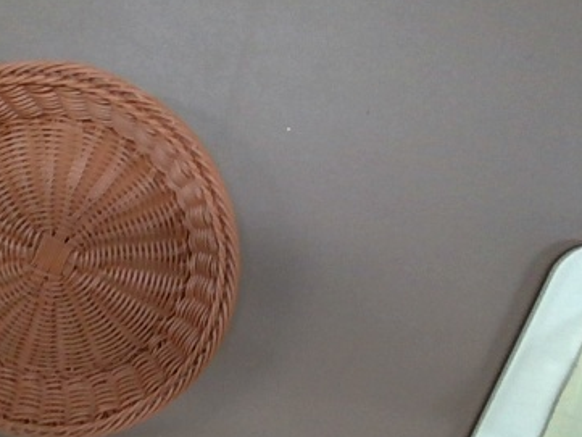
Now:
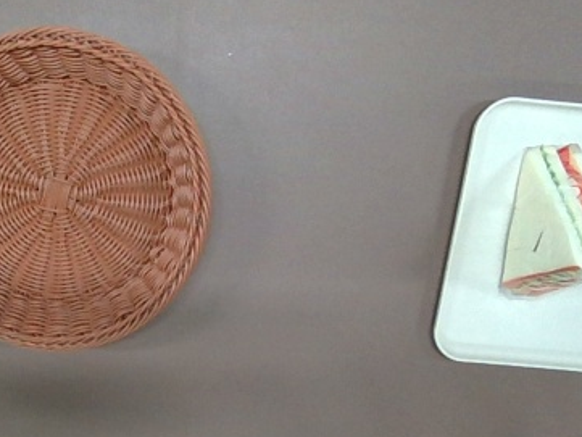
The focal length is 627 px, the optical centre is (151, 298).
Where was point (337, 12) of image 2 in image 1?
[426, 104]
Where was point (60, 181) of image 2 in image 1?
[59, 242]
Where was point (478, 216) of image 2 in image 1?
[531, 366]
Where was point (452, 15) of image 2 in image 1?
[559, 134]
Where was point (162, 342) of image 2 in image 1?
[144, 435]
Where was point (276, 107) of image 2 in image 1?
[330, 201]
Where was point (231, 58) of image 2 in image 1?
[289, 134]
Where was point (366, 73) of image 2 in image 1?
[444, 182]
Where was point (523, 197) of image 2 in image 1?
out of view
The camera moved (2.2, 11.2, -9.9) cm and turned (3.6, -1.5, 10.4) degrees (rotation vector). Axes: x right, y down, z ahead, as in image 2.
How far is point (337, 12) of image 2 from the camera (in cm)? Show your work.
Same point in image 1: (426, 104)
Lens distortion: small
Without the rotation = (426, 104) rotated by (-3.6, 1.5, -10.4) degrees = (404, 97)
Shift in y = 97 - 12 = 85 px
Pixels from centre = 97 - 298 = -201 px
Depth = (focal length * move down - pixels from centre * move ahead) / shift = (627 * 11.2 - (-201) * (-9.9)) / 85 = (7022.4 - 1989.9) / 85 = 5032.5 / 85 = 59.2 cm
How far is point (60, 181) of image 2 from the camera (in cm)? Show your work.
Same point in image 1: (59, 242)
Lens distortion: small
Without the rotation = (59, 242) rotated by (-3.6, 1.5, -10.4) degrees = (71, 297)
Shift in y = 297 - 181 = 116 px
Pixels from centre = 297 - 298 = -1 px
Depth = (focal length * move down - pixels from centre * move ahead) / shift = (627 * 11.2 - (-1) * (-9.9)) / 116 = (7022.4 - 9.9) / 116 = 7012.5 / 116 = 60.5 cm
